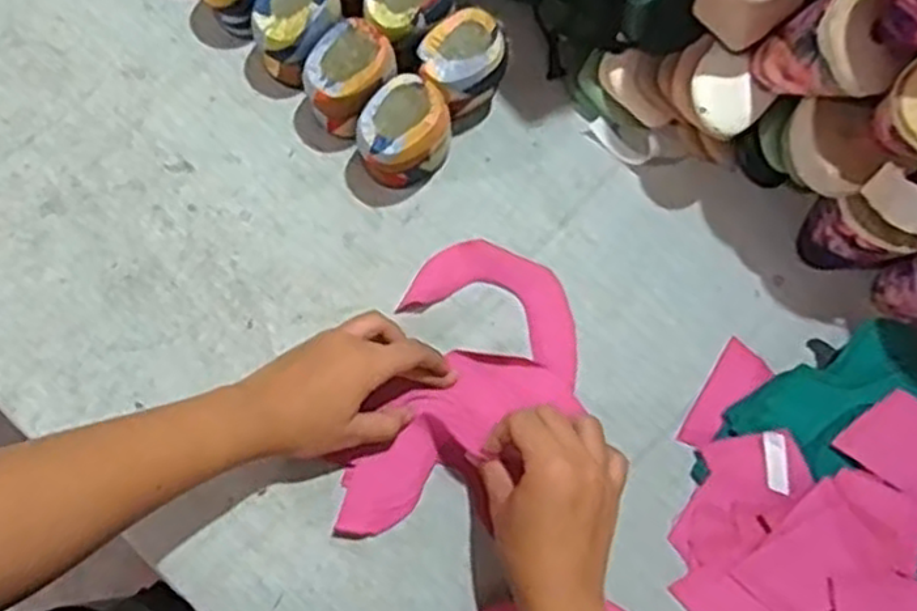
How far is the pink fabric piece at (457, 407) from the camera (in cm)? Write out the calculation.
Edge pixels: (476, 240), (380, 535)
True size ≈ 20.1 cm
Size in the image = √((476 − 380)² + (535 − 240)²) = 310 px
Focal length ≈ 860 px
Depth = focal length × true size / size in the image = 860 × 20.1 / 310 = 55.8 cm
